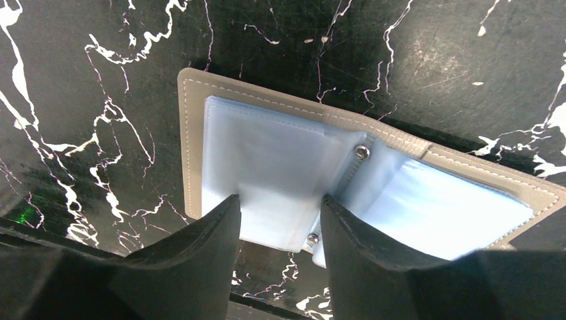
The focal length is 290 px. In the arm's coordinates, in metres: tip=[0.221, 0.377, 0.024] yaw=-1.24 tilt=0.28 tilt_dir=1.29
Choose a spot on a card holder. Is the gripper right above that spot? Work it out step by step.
Card holder: at (271, 143)
Going straight down, the gripper lands at: (279, 200)
Error right in the image ≈ -0.003 m
Error up in the image ≈ 0.037 m
Image right, in the arm's axes = (cos(yaw), sin(yaw)) = (cos(-1.24), sin(-1.24)) = (0.325, -0.946)
Image up, in the arm's axes = (-sin(yaw), cos(yaw)) = (0.946, 0.325)
Move = error right · image right + error up · image up = -0.003 · (0.325, -0.946) + 0.037 · (0.946, 0.325) = (0.034, 0.015) m
Goal = tip + move = (0.221, 0.377) + (0.034, 0.015) = (0.255, 0.392) m
Length of the move = √(0.034² + 0.015²) = 0.037 m
Lined up (within 0.02 m)? 0.037 ≥ 0.02, so no
